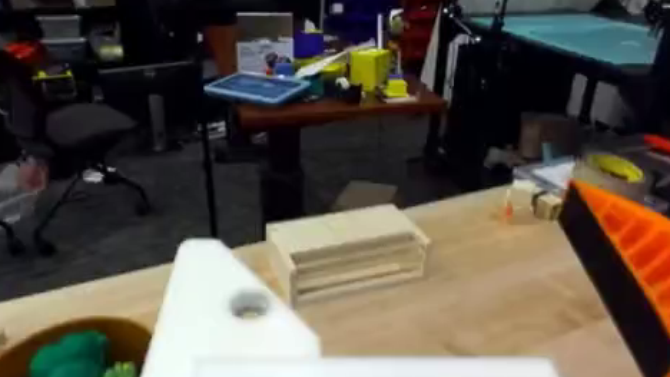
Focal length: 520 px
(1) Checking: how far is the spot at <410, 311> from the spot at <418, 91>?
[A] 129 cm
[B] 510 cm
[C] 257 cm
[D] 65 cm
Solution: A
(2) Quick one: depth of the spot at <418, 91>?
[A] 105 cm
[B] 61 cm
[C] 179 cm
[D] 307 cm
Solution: C
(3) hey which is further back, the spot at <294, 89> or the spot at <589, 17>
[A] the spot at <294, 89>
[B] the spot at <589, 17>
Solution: B
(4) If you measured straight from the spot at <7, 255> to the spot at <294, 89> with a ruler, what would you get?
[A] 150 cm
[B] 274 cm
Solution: A
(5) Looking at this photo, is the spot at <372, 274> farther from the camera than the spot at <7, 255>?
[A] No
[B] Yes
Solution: A
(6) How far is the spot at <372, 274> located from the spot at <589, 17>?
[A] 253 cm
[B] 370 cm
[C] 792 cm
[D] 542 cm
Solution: A
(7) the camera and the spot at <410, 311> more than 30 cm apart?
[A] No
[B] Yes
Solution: B
